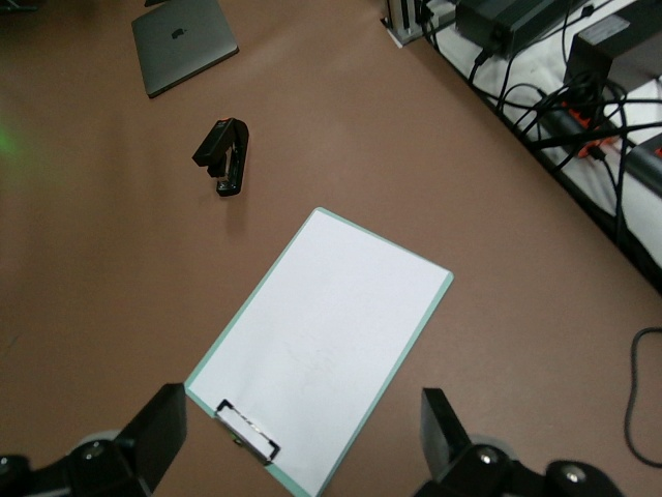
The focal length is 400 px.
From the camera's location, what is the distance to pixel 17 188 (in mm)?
803

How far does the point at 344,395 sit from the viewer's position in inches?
18.13

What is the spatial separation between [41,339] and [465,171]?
0.685 meters

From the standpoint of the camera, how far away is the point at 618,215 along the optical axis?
18.55 inches

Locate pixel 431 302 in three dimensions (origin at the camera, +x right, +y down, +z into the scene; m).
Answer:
(0.119, 0.063, 0.483)

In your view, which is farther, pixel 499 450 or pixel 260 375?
pixel 260 375

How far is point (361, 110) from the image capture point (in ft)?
2.151

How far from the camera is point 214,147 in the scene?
587mm

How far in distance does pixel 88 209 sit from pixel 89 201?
0.019m

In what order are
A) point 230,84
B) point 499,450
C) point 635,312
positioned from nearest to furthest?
point 499,450, point 635,312, point 230,84

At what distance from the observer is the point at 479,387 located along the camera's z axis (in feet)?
1.410

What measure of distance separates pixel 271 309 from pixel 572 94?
0.480 m

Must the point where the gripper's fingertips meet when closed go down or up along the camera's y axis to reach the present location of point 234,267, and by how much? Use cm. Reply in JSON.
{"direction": "up", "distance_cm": 3.5}

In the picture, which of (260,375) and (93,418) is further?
(93,418)

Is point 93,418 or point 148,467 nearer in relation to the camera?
point 148,467

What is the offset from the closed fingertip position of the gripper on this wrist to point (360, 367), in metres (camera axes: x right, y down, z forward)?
(0.042, 0.077, 0.306)

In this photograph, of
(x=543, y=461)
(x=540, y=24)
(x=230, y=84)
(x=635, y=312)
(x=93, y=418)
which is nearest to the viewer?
(x=543, y=461)

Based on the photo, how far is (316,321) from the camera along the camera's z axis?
1.671 ft

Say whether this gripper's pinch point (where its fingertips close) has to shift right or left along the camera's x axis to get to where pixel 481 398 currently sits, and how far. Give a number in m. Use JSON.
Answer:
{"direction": "right", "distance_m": 0.169}

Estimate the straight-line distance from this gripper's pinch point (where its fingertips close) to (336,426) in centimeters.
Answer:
31.6

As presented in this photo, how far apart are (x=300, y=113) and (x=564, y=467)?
669 mm

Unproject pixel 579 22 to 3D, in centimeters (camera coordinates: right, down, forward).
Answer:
(38.7, -35.8, 62.3)

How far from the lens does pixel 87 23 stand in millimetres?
1046

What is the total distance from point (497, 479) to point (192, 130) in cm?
76.5

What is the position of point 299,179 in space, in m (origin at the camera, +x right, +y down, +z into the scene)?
(-0.053, -0.110, 0.624)

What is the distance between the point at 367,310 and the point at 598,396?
0.839ft

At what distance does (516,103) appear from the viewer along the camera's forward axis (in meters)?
0.586
